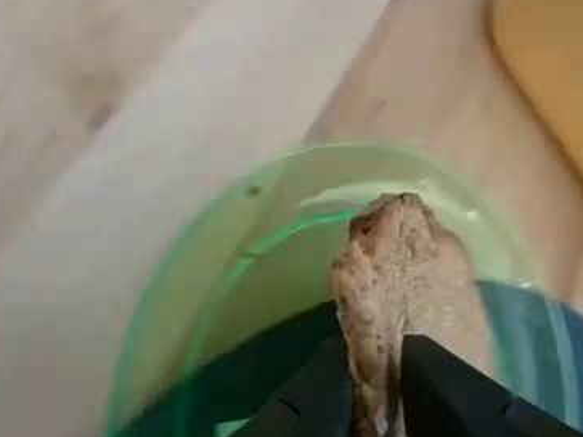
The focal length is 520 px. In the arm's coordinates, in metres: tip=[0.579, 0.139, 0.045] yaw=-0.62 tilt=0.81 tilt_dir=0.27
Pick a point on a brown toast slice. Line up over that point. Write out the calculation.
Brown toast slice: pixel (391, 289)
Spot straight below the gripper: (385, 349)
Gap right in the picture ≈ 0.000 m
Gap up in the picture ≈ 0.012 m
Picture right, in the arm's axes = (cos(yaw), sin(yaw)) = (cos(-0.62), sin(-0.62)) = (0.814, -0.581)
Picture up, in the arm's axes = (-sin(yaw), cos(yaw)) = (0.581, 0.814)
Move = gap right * picture right + gap up * picture up = 0.000 * (0.814, -0.581) + 0.012 * (0.581, 0.814) = (0.007, 0.010) m
Goal = tip + move = (0.579, 0.139) + (0.007, 0.010) = (0.586, 0.149) m
Length of the move = sqrt(0.007^2 + 0.010^2) = 0.012 m
Lined up already (within 0.02 m)? 0.012 < 0.02, so yes
